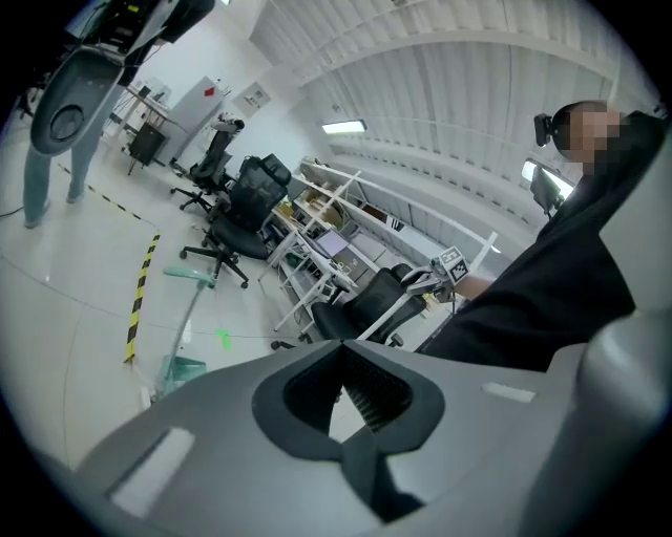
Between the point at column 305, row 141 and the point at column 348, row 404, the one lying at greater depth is the point at column 305, row 141.
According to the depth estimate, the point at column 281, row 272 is 7.5 ft from the camera.
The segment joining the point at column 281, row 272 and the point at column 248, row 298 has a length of 3.2 ft.
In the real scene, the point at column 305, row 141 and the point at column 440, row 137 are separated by 9.4 ft, point to point.
